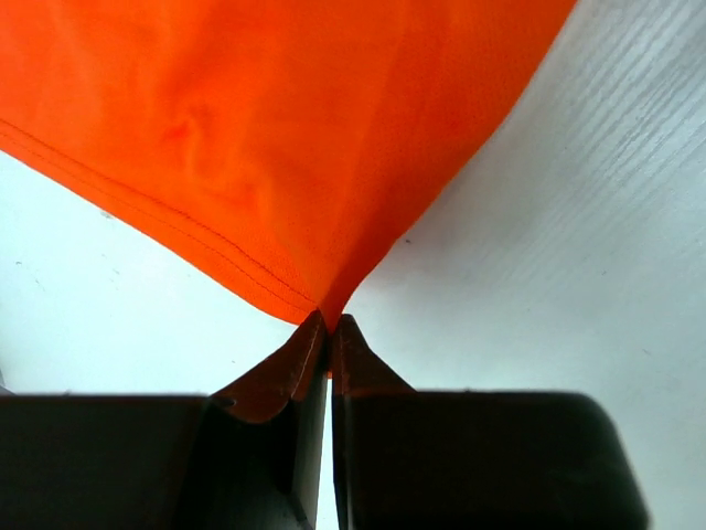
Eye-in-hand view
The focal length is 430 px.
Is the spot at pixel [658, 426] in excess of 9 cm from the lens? yes
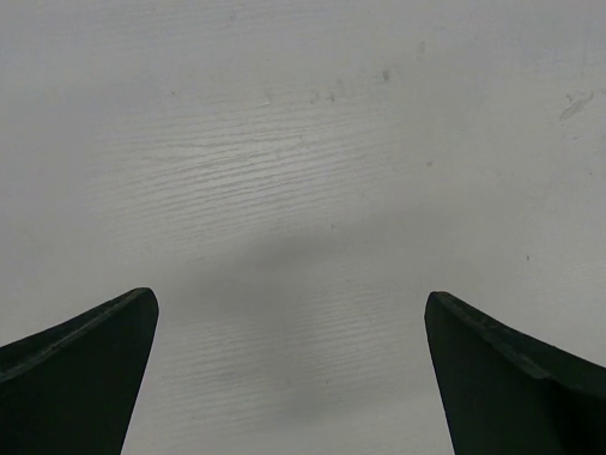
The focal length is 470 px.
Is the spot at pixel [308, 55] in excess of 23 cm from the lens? yes
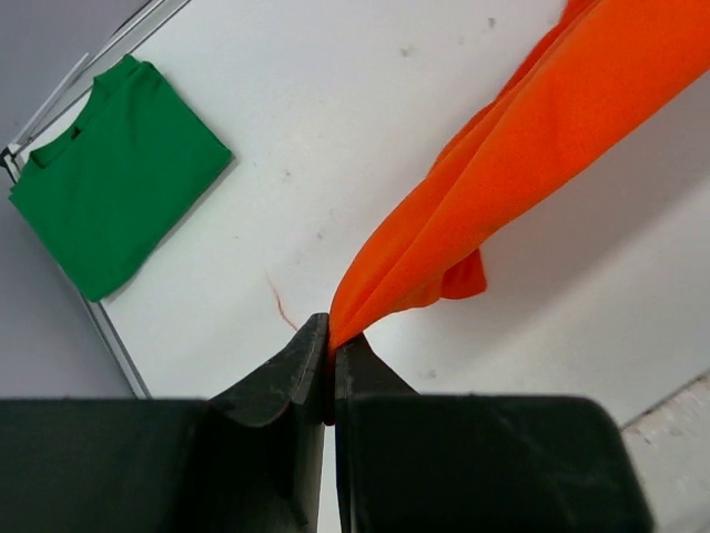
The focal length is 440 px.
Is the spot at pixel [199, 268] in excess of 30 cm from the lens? yes
